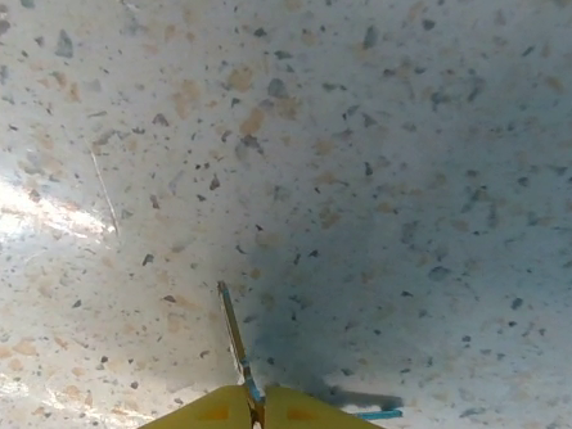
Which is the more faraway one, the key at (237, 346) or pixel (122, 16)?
key at (237, 346)
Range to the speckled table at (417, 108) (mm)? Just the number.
84
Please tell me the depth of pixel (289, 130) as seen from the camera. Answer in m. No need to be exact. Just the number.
0.08
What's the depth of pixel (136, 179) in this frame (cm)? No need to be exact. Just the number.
8
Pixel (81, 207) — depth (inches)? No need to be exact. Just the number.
3
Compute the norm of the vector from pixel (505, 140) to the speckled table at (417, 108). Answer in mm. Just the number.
17
